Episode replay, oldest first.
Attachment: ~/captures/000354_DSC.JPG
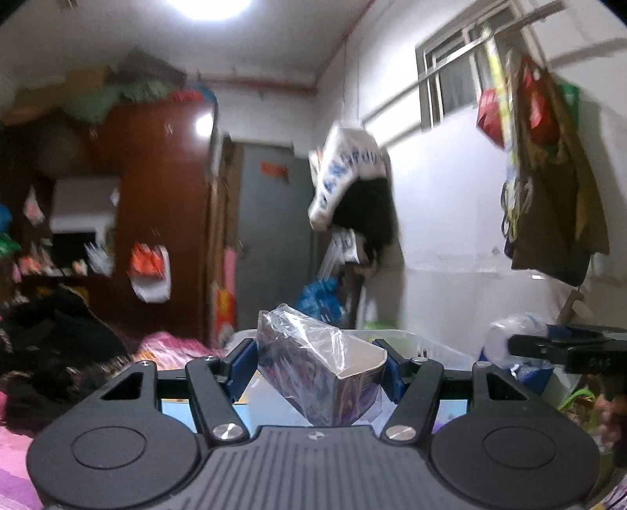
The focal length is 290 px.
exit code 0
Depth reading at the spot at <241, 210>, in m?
Roughly 2.61 metres.

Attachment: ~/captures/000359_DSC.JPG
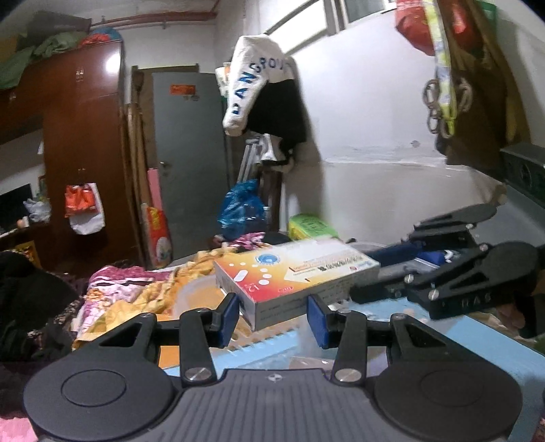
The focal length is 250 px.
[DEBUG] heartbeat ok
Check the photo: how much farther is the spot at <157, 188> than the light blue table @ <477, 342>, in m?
2.02 metres, approximately.

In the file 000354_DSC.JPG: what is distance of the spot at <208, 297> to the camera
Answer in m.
The camera is 2.47 metres from the spot at <208, 297>.

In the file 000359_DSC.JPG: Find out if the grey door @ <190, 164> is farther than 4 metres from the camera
nope

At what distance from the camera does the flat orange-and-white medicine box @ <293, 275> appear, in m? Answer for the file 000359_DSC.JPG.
Close to 0.16 metres.

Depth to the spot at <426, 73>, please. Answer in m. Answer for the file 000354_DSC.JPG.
It's roughly 0.95 metres from the lens.

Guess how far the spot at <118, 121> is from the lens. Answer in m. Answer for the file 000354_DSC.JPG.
Maybe 1.88 metres.

